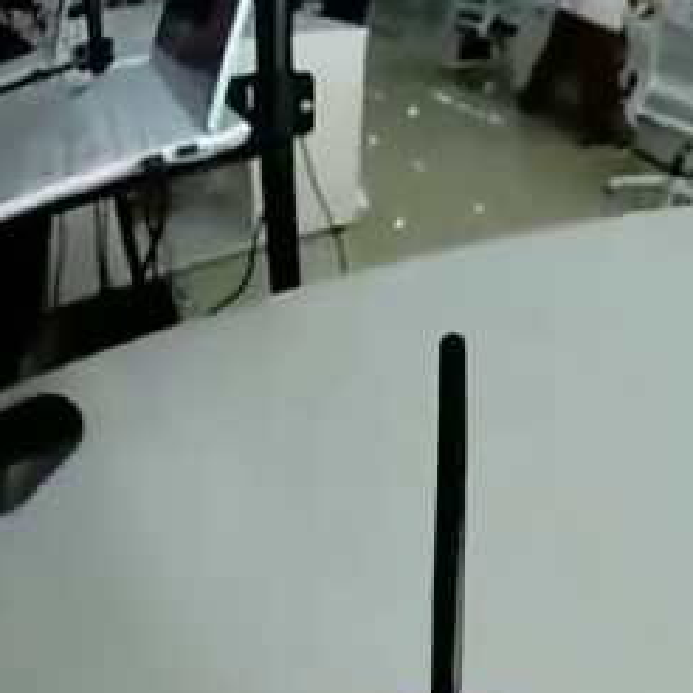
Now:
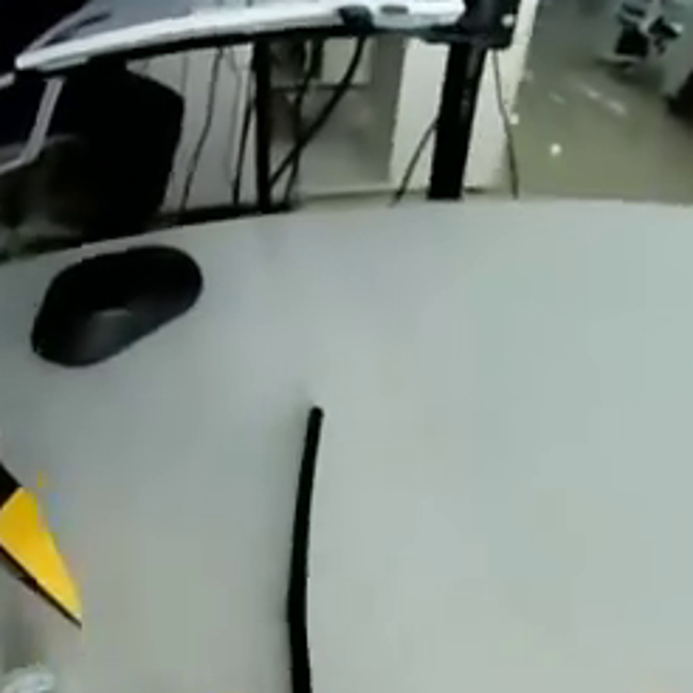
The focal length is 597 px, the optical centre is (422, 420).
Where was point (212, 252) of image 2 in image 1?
[88, 391]
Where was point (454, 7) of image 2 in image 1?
[240, 131]
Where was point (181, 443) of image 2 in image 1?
[93, 566]
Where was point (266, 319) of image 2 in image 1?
[139, 445]
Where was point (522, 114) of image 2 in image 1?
[379, 134]
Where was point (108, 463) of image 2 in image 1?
[42, 593]
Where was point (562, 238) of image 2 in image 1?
[383, 305]
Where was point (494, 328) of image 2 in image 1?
[326, 411]
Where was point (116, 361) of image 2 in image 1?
[28, 506]
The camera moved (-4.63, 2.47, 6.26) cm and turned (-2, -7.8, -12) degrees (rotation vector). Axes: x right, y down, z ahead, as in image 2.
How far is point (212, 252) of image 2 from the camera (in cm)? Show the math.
Match in image 1: (88, 391)
Lens distortion: too large to triangulate
Estimated depth ≈ 34.5 cm
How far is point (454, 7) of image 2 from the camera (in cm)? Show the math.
Match in image 1: (240, 131)
Lens distortion: too large to triangulate
Estimated depth ≈ 29.2 cm
